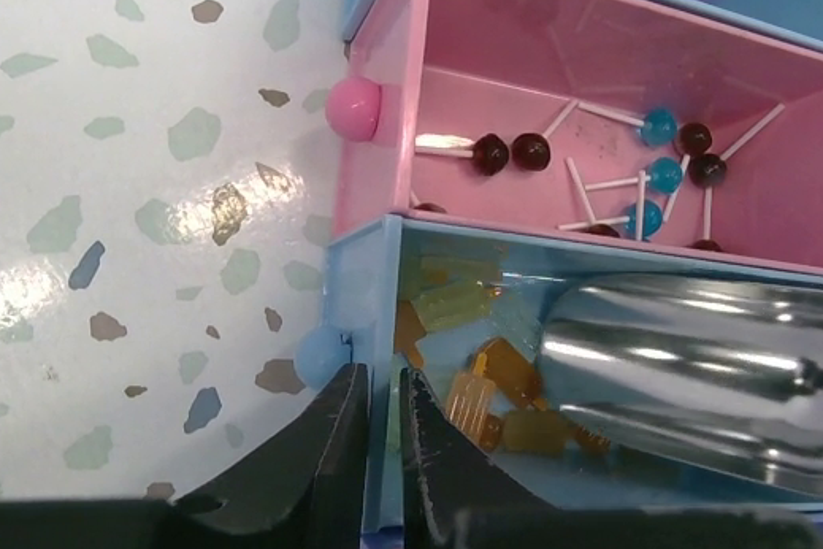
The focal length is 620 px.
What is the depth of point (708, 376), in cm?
18.3
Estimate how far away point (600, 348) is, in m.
0.202
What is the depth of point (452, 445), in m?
0.094
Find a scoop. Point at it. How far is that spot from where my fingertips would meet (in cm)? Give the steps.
Where the fingertips would meet: at (383, 378), depth ≈ 14.8 cm
Scoop: at (768, 383), depth ≈ 17.5 cm
Ahead = object depth − fingertip depth = 17.5 − 14.8 = 2.7 cm
Right of the fingertips ≈ 10.8 cm
Down from the fingertips ≈ 0.6 cm
Distance = √(ahead² + right² + down²) = √(2.7² + 10.8² + 0.6²) = 11.1 cm
